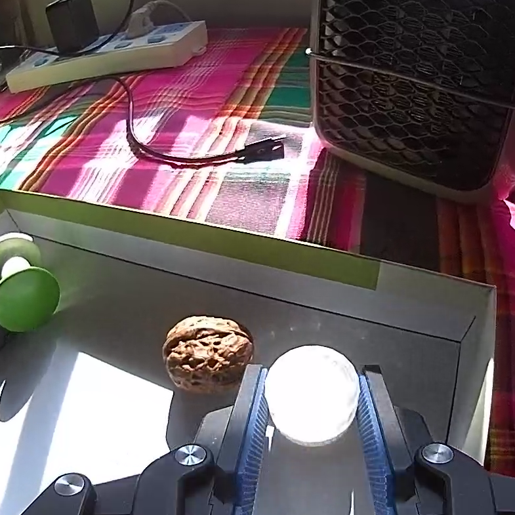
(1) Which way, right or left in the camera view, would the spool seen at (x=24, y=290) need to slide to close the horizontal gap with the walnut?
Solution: right
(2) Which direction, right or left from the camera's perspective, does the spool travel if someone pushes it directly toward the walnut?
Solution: right
